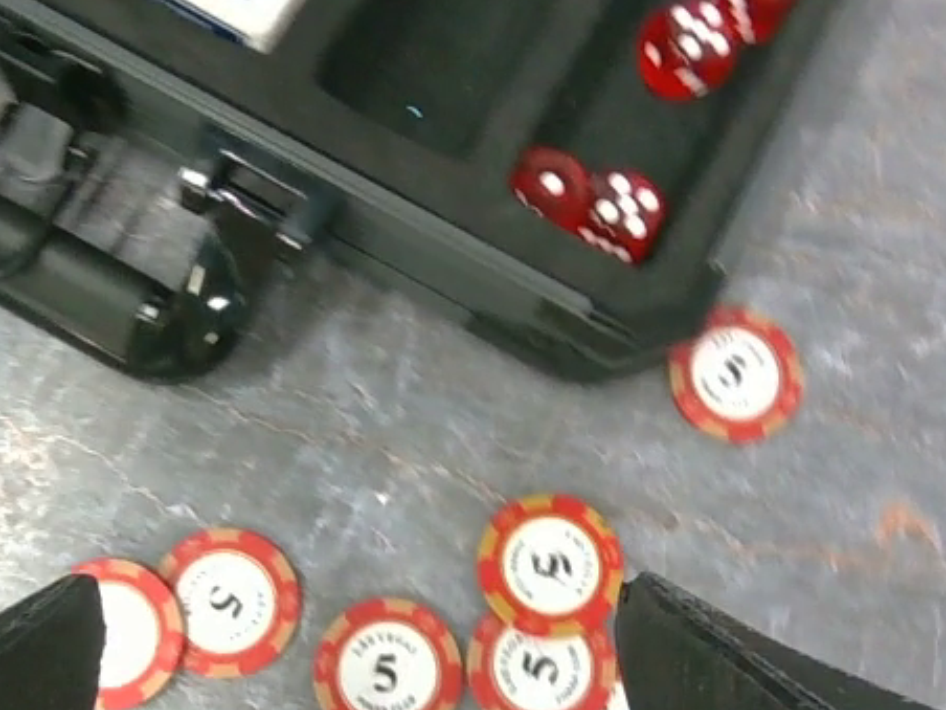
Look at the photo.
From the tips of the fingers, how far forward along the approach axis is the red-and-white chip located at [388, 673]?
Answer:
0.033 m
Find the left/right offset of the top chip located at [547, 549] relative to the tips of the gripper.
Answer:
0.051 m right
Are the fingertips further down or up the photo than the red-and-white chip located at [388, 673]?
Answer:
up
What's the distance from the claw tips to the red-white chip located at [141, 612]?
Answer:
0.106 m
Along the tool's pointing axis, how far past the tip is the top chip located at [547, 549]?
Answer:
0.062 m
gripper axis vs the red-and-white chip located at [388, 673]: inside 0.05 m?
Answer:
no
